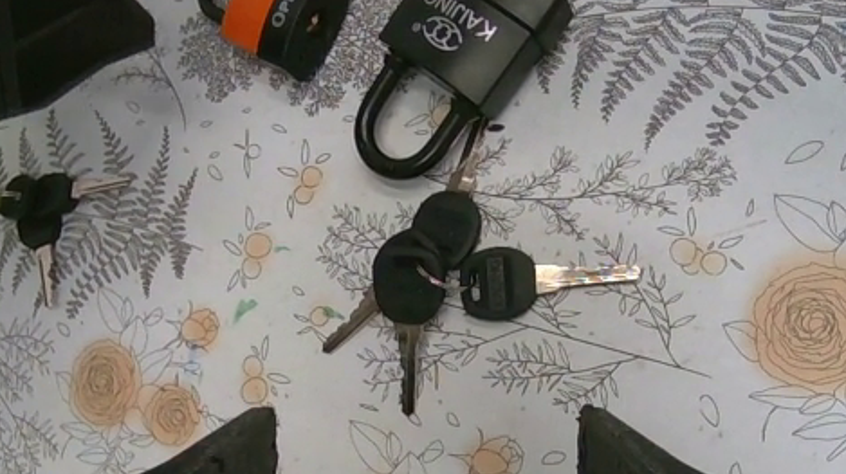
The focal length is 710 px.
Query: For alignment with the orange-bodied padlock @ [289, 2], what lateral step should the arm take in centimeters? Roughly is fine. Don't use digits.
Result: Left six centimetres
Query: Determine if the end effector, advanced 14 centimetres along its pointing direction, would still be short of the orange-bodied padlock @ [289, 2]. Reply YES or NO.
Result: YES
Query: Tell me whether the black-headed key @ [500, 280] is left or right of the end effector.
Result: Right
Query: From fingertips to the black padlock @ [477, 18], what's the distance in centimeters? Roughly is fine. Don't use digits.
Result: Sixteen centimetres
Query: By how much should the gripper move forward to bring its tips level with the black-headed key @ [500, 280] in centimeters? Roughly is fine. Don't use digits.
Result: Ten centimetres
